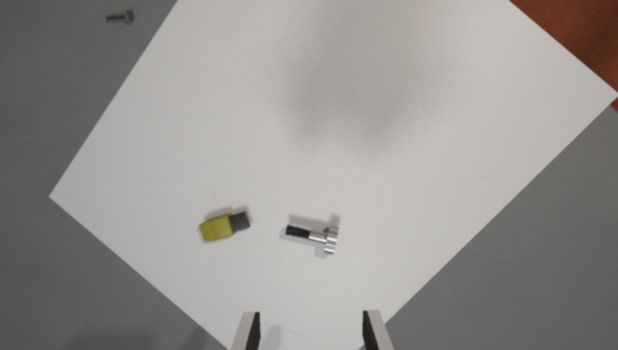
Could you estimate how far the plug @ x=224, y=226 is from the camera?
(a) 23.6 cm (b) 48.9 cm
a
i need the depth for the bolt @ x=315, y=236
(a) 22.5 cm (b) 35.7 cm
a
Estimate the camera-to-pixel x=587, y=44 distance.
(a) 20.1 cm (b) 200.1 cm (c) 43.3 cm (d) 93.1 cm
d
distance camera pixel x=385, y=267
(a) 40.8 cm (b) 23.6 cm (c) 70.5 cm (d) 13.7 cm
b
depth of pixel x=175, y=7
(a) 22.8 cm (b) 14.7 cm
a
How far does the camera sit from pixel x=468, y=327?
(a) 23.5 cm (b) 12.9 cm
a
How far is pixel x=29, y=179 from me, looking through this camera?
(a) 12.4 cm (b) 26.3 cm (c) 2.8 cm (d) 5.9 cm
b
